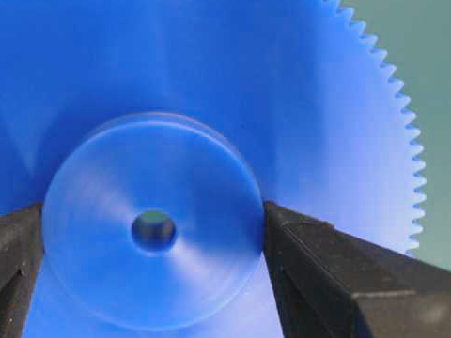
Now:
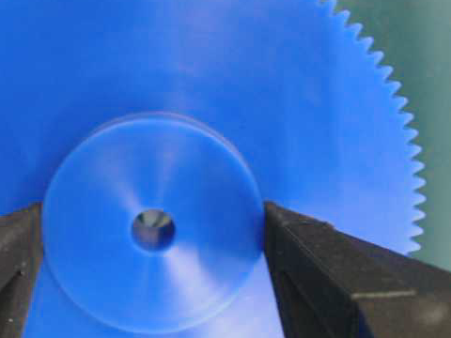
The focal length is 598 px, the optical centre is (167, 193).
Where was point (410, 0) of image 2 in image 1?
out of view
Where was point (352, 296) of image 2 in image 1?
on the gripper
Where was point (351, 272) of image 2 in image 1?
on the gripper
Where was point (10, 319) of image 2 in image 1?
on the gripper
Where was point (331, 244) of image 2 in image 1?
on the gripper
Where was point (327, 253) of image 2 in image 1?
on the gripper
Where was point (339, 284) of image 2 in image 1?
on the gripper
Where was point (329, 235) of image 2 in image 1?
on the gripper
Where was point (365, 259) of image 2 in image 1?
on the gripper
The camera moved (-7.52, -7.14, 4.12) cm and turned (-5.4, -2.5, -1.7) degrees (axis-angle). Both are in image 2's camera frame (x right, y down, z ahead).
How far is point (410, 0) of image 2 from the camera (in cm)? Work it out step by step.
In image 1: out of view, so can't triangulate
Depth ≈ 23.7 cm
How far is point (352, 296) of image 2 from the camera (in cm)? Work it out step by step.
In image 1: it moves with the camera, so can't triangulate
Depth ≈ 9.9 cm
